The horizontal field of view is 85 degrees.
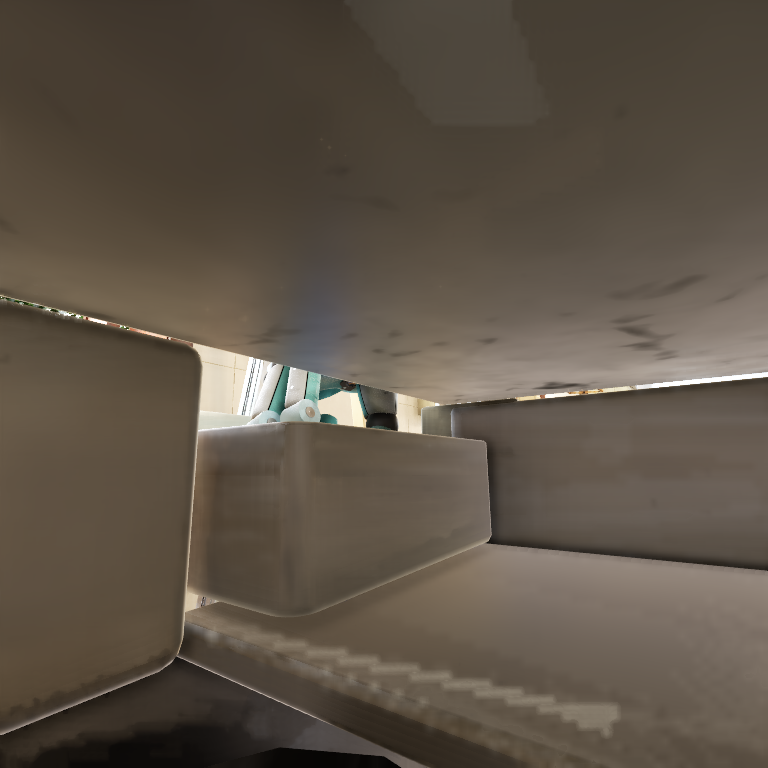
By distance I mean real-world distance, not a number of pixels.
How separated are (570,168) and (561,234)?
1.9 centimetres

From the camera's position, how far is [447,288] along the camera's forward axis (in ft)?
0.337

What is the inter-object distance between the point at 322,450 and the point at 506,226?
9.0cm

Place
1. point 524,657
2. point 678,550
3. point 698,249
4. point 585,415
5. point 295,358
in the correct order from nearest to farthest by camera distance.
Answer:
1. point 698,249
2. point 524,657
3. point 295,358
4. point 678,550
5. point 585,415

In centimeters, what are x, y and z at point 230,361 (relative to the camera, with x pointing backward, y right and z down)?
(-131.7, -48.2, -7.1)

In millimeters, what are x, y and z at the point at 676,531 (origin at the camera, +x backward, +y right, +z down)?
(-211, 147, 74)

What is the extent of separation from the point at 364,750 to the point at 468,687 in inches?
6.14

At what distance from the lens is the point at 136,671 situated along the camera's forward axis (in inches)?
4.53

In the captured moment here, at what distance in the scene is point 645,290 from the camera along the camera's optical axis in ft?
0.346

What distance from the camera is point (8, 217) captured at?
72 millimetres

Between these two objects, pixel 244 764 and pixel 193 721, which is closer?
pixel 244 764

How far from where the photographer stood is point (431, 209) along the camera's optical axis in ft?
0.233

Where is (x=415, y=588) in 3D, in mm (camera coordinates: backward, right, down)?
(-168, 13, 82)

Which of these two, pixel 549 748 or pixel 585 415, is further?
pixel 585 415

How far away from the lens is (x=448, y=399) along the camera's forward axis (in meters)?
0.276

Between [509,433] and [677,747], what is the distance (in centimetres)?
19.8

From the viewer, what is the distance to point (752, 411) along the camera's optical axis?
20.1cm

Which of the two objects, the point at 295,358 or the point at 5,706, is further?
the point at 295,358

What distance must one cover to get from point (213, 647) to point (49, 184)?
123 millimetres

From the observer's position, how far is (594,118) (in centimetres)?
5.3

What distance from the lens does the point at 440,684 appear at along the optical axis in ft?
0.310

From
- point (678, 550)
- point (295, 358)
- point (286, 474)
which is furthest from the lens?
point (678, 550)

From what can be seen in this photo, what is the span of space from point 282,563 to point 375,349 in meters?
0.078
